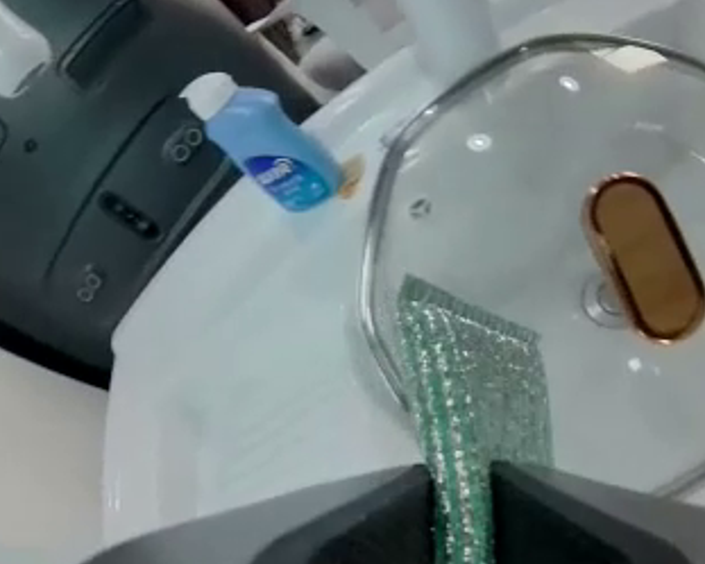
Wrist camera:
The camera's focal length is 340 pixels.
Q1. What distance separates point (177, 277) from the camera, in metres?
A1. 0.335

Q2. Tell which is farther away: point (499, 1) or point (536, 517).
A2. point (499, 1)

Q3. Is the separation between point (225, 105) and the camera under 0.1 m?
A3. no

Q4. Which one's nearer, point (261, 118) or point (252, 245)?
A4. point (261, 118)

